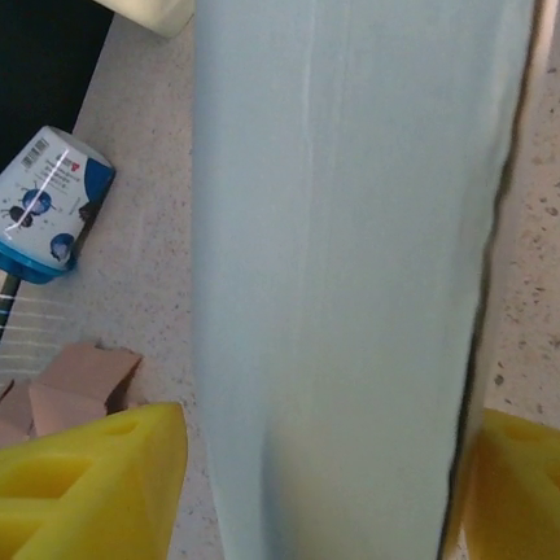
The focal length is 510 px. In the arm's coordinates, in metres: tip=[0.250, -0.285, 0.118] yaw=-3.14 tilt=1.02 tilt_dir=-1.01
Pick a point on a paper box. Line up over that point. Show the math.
Paper box: pixel (82, 388)
Going straight down, the gripper lands at: (529, 429)
Error right in the image ≈ -0.285 m
Error up in the image ≈ 0.022 m
Image right, in the arm's axes = (cos(yaw), sin(yaw)) = (cos(-3.14), sin(-3.14)) = (-1.000, -0.002)
Image up, in the arm's axes = (-sin(yaw), cos(yaw)) = (0.002, -1.000)
Move = error right × image right + error up × image up = -0.285 × (-1.000, -0.002) + 0.022 × (0.002, -1.000) = (0.285, -0.021) m
New position = tip + move = (0.250, -0.285) + (0.285, -0.021) = (0.535, -0.306) m
Length of the move = √(0.285² + (-0.021)²) = 0.286 m
Lined up before moving (within 0.02 m)? 0.286 ≥ 0.02, so no
